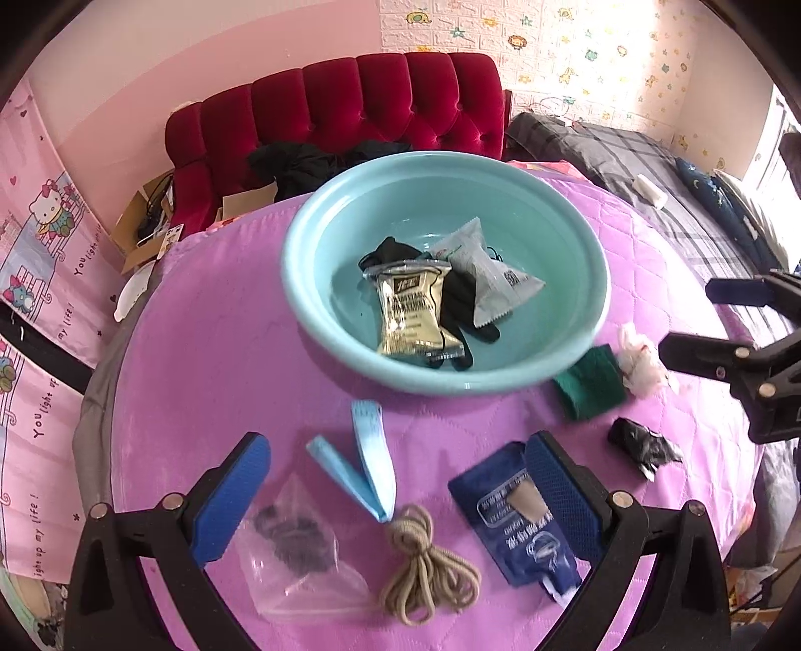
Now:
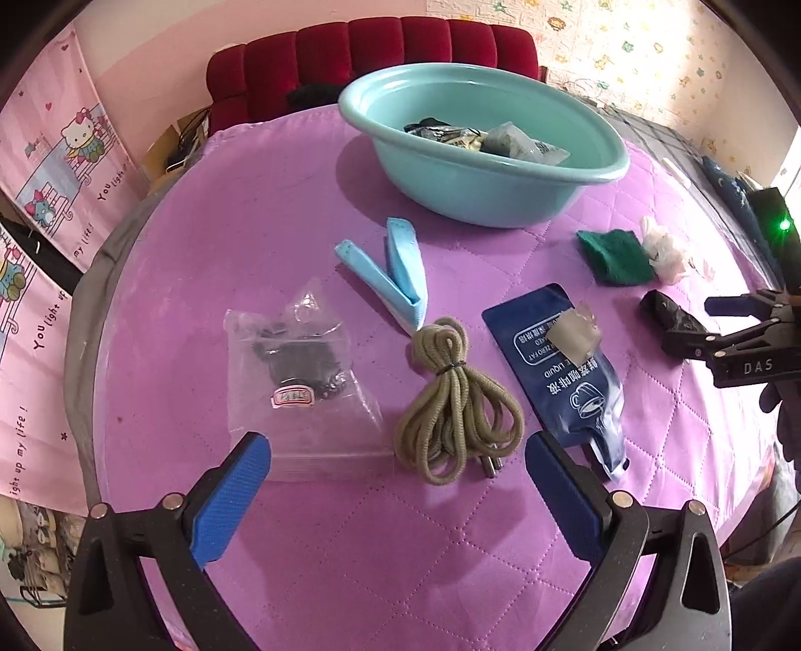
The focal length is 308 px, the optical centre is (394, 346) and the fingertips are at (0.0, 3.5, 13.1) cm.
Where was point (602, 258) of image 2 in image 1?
[570, 401]
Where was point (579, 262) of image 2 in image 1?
[547, 405]
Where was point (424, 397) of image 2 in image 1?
[398, 575]
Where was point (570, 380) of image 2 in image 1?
[527, 534]
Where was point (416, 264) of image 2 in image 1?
[382, 463]
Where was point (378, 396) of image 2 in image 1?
[362, 570]
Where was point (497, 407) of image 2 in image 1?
[458, 575]
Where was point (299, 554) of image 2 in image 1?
out of view
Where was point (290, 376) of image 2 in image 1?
[290, 554]
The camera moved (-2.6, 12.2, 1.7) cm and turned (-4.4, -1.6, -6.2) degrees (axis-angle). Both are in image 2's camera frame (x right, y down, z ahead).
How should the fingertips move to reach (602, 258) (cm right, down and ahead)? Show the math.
Match in image 1: (570, 401)
Lens distortion: too large to triangulate
Depth by eye ≈ 21.6 cm
Right of the camera ≈ 18.0 cm
Down from the camera ≈ -7.6 cm
Offset = (right, down, depth) - fingertips = (18.0, -7.6, 21.6) - (0.0, 3.5, 13.1) = (18.0, -11.1, 8.5) cm
Between the fingers? no
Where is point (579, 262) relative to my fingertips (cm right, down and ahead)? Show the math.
Match in image 1: (547, 405)
Lens distortion: too large to triangulate
Depth by eye ≈ 23.6 cm
Right of the camera ≈ 16.7 cm
Down from the camera ≈ -7.6 cm
Offset = (right, down, depth) - fingertips = (16.7, -7.6, 23.6) - (0.0, 3.5, 13.1) = (16.7, -11.1, 10.5) cm
Between the fingers? no
